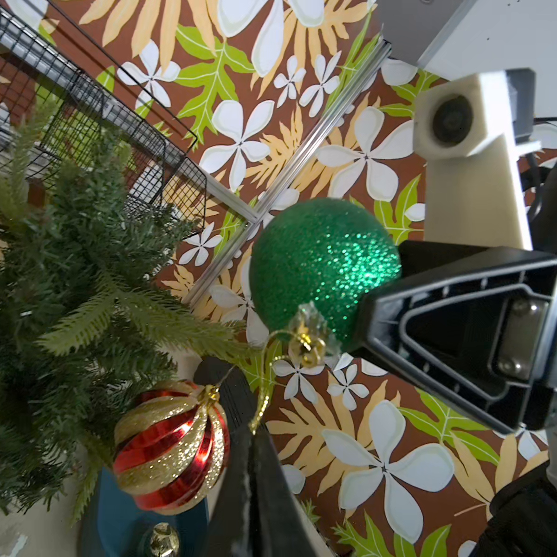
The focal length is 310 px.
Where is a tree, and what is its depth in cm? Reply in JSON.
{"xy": [25, 298], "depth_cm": 18.1}
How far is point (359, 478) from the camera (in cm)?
72.5
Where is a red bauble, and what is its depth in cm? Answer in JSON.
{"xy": [169, 444], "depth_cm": 18.5}
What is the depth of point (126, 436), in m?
0.20
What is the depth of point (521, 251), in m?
0.12
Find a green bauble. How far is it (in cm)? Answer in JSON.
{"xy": [319, 260], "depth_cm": 10.0}
